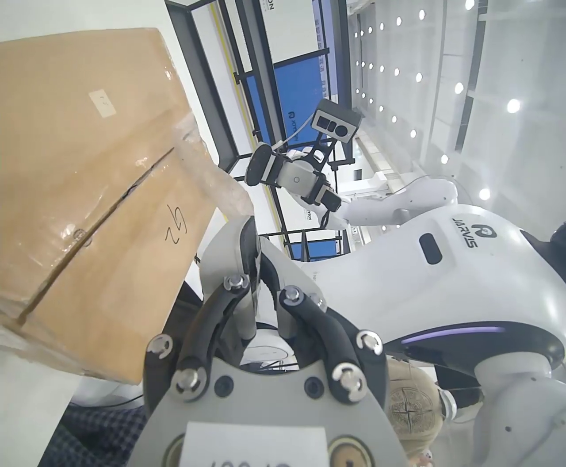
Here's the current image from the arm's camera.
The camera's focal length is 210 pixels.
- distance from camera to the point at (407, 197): 524 millimetres
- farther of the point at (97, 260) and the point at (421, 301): the point at (421, 301)
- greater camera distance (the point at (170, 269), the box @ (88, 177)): the point at (170, 269)
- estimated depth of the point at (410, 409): 998 millimetres
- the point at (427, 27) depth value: 3522 millimetres
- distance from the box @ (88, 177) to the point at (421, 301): 436 millimetres
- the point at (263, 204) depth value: 3360 millimetres
